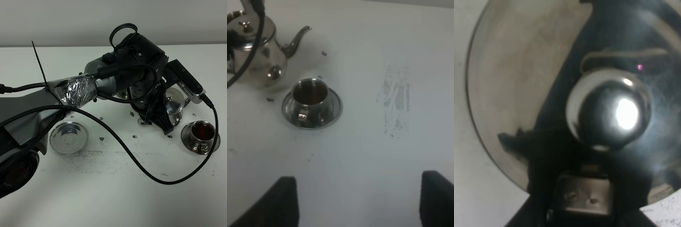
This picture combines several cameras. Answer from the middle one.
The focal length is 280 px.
Depth check: is the spout at 297,38 in front of the filled cup at 310,97 from the camera's point of view? Return a boolean.
Answer:
False
Depth of the pot at 268,58 from the viewer?
Answer:
40.9 centimeters.
Determine the distance from the pot at 268,58 to the spot at 273,81.
Answer:
5.0 centimeters.
